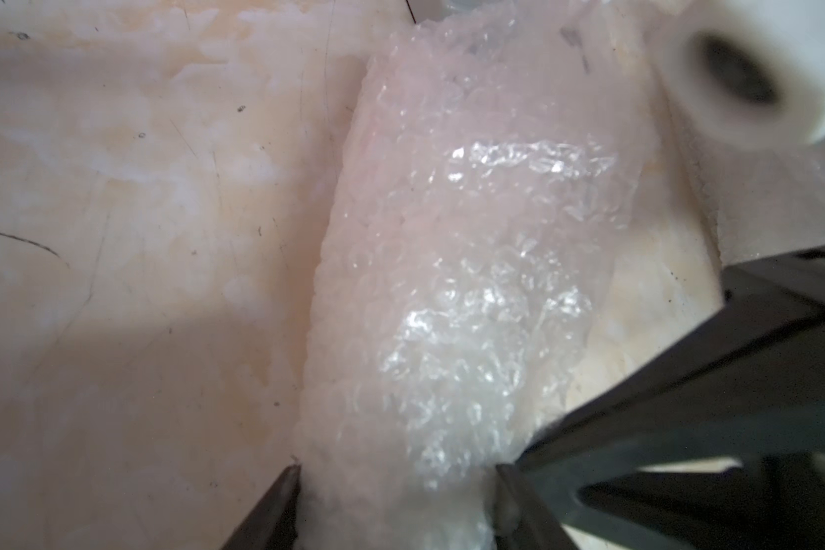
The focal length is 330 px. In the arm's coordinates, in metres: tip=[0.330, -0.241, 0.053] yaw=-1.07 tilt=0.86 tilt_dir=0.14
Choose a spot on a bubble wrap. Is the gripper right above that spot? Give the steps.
Bubble wrap: at (499, 145)
Where the gripper would land: (394, 483)
Gap right in the picture ≈ 0.016 m
Gap up in the picture ≈ 0.084 m
Picture right, in the arm's axes = (cos(yaw), sin(yaw)) = (cos(-1.07), sin(-1.07)) = (0.480, -0.877)
Picture up, in the arm's axes = (-sin(yaw), cos(yaw)) = (0.877, 0.480)
Move = gap right * picture right + gap up * picture up = 0.016 * (0.480, -0.877) + 0.084 * (0.877, 0.480) = (0.081, 0.026) m
Goal = tip + move = (0.330, -0.241) + (0.081, 0.026) = (0.411, -0.215) m
Distance to move = sqrt(0.081^2 + 0.026^2) = 0.085 m
Lined up (within 0.02 m)? 0.085 >= 0.02, so no
